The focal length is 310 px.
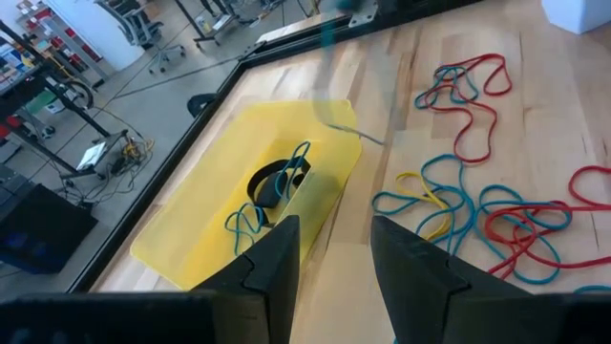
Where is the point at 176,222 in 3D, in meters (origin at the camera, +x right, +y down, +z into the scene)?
(-0.167, 0.060, 0.390)

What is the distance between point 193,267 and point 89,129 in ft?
13.973

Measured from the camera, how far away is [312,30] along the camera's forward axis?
2.197 feet

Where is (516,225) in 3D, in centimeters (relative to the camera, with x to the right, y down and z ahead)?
(16.5, 4.1, 24.3)

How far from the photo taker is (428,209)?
29.0cm

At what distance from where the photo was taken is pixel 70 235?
7.429ft

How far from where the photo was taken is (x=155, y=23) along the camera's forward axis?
175.69 inches

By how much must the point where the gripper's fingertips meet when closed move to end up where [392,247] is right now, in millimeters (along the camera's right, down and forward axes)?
(13, 1, -25)

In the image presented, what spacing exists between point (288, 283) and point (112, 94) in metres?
5.434

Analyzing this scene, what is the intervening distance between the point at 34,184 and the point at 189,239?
2.472 meters

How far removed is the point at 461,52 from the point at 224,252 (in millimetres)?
412

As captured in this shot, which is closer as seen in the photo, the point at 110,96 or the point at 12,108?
the point at 12,108

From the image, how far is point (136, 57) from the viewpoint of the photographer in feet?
15.623

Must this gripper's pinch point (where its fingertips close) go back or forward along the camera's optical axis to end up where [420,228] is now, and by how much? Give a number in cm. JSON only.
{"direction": "forward", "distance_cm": 17.2}

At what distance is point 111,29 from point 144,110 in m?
1.726

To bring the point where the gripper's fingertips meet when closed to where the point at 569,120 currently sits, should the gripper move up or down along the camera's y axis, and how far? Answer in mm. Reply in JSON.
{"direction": "up", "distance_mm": 69}

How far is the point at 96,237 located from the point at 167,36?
350.3 centimetres

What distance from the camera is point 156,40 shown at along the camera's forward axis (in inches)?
180.81

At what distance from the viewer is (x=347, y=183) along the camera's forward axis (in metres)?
0.359

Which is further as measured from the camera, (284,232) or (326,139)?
(326,139)

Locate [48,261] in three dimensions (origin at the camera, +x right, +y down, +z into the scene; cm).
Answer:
(-181.1, 60.3, 212.9)

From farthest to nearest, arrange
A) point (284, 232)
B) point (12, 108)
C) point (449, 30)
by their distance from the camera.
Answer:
point (12, 108) > point (449, 30) > point (284, 232)

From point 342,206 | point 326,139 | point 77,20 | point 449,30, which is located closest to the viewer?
point 342,206

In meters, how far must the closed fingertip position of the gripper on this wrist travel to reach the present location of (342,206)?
0.233

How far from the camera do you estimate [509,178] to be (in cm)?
27.5

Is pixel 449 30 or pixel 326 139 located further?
pixel 449 30

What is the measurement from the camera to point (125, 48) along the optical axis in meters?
4.503
